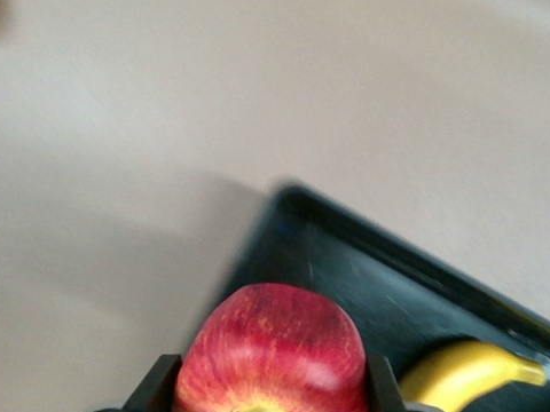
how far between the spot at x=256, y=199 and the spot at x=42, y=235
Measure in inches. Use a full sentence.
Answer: Measured point to point, the spot at x=256, y=199 and the spot at x=42, y=235 are 6.7in apart.
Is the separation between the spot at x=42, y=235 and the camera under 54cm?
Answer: Yes.
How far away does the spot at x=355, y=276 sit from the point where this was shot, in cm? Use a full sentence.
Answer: The distance between the lens and the spot at x=355, y=276 is 34.9cm.
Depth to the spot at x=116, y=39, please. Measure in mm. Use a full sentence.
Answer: From the lens, the spot at x=116, y=39 is about 359mm away.
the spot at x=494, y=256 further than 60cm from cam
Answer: No.
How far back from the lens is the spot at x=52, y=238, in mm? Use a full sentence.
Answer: The estimated depth of the spot at x=52, y=238 from the camera is 356mm.
